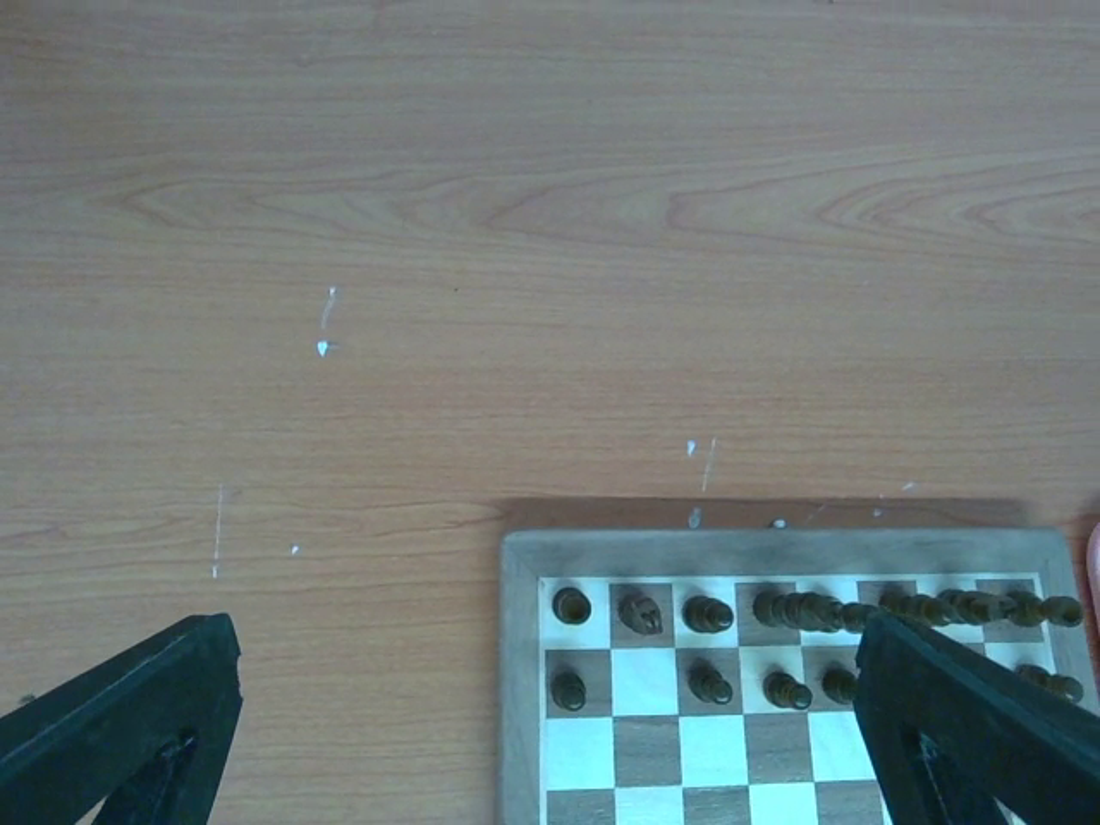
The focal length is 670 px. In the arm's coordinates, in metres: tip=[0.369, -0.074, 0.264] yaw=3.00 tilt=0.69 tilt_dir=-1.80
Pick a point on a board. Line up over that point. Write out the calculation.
Board: pixel (647, 755)
Spot straight below the gripper: (516, 610)
Offset right in the picture ≈ 0.060 m
Offset up in the picture ≈ -0.064 m
Picture right, in the arm's axes = (cos(yaw), sin(yaw)) = (cos(3.00), sin(3.00)) = (-0.990, 0.141)
Picture up, in the arm's axes = (-sin(yaw), cos(yaw)) = (-0.141, -0.990)
Move = offset right × picture right + offset up × picture up = 0.060 × (-0.990, 0.141) + (-0.064) × (-0.141, -0.990) = (-0.050, 0.072) m
Goal = tip + move = (0.369, -0.074) + (-0.050, 0.072) = (0.319, -0.002) m
Distance to move = √((-0.050)² + 0.072²) = 0.088 m
Lined up to begin with (within 0.02 m)? 0.088 ≥ 0.02, so no
